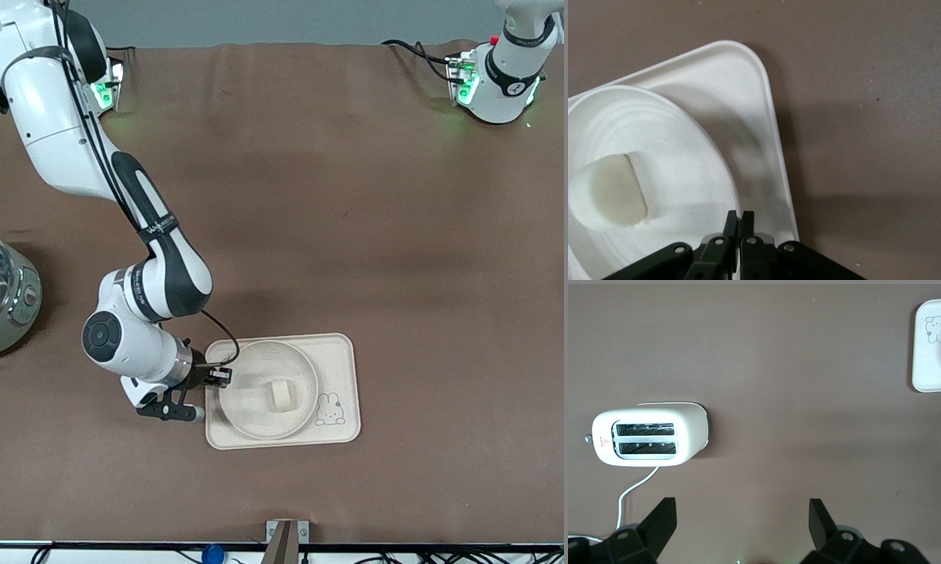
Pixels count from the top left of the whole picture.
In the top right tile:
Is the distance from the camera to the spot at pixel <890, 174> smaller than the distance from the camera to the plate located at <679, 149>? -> yes
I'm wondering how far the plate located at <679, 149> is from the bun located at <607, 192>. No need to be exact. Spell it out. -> sixty-three millimetres
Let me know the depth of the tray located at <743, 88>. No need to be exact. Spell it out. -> one hundred sixty-five millimetres
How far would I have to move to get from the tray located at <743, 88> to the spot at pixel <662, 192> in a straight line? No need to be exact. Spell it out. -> one hundred eight millimetres
